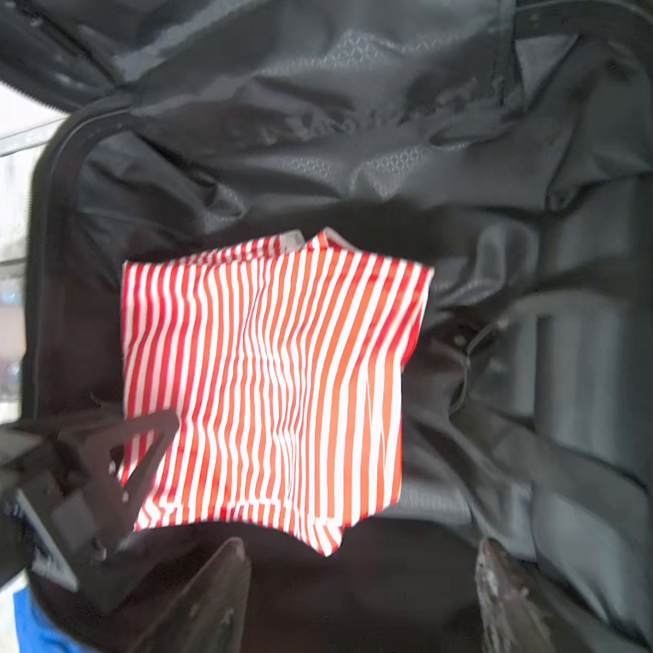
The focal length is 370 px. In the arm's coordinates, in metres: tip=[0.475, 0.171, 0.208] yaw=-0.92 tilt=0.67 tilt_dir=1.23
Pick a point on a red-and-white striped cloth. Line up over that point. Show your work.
Red-and-white striped cloth: pixel (272, 330)
Going straight down, the gripper lands at: (443, 453)
Error right in the image ~ -0.106 m
Error up in the image ~ 0.076 m
Image right, in the arm's axes = (cos(yaw), sin(yaw)) = (cos(-0.92), sin(-0.92)) = (0.606, -0.796)
Image up, in the arm's axes = (-sin(yaw), cos(yaw)) = (0.796, 0.606)
Move = error right * image right + error up * image up = -0.106 * (0.606, -0.796) + 0.076 * (0.796, 0.606) = (-0.004, 0.130) m
Goal = tip + move = (0.475, 0.171) + (-0.004, 0.130) = (0.471, 0.301) m
Distance to move = sqrt((-0.004)**2 + 0.130**2) = 0.130 m
Lined up to begin with (within 0.02 m)? 0.130 >= 0.02, so no
